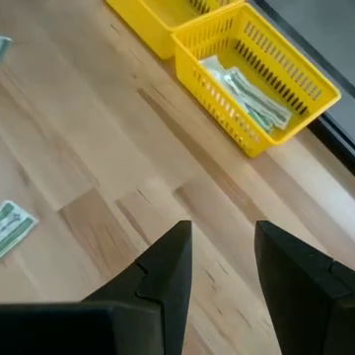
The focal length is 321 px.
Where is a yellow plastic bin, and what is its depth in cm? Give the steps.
Location: (255, 83)
Edge pixels: (207, 110), (285, 39)
Size in the image = √((285 − 207)² + (110 − 39)²) = 105 px
Physical size ≈ 11.4 cm
Depth = focal length × physical size ÷ size in the image = 321 × 11.4 ÷ 105 = 34.9 cm
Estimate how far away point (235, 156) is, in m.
0.333
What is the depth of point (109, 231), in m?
0.271
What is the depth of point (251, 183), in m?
0.324
